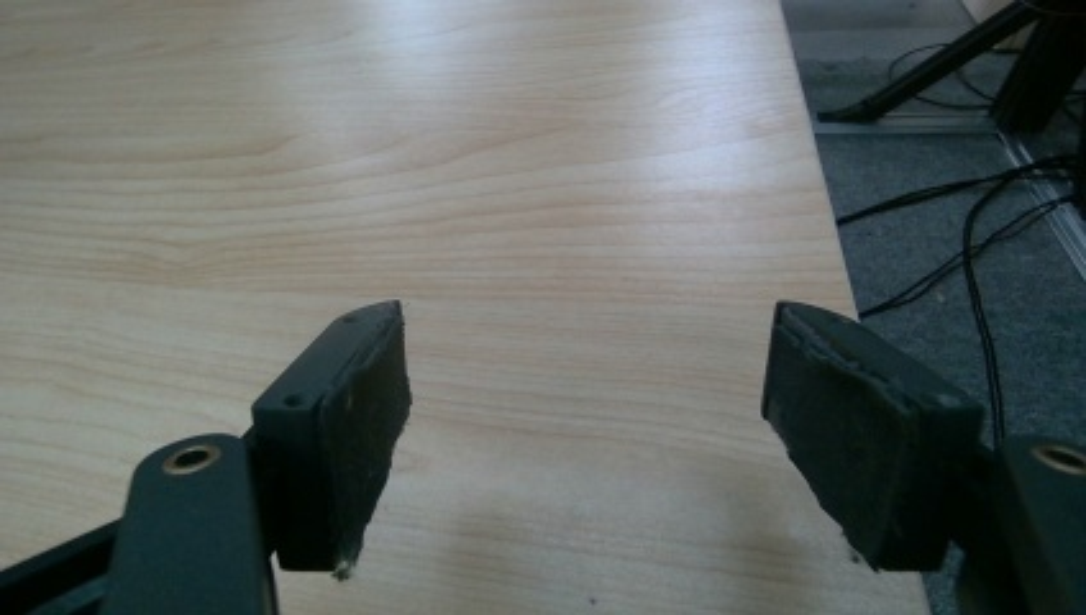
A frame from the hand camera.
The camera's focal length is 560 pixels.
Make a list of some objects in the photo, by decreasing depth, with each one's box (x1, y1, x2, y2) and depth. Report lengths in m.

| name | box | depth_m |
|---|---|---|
| black cable | [838, 156, 1076, 228] | 1.062 |
| black metal stand | [817, 0, 1086, 131] | 1.033 |
| black cable | [858, 197, 1073, 320] | 0.995 |
| black cable | [960, 177, 1014, 446] | 0.898 |

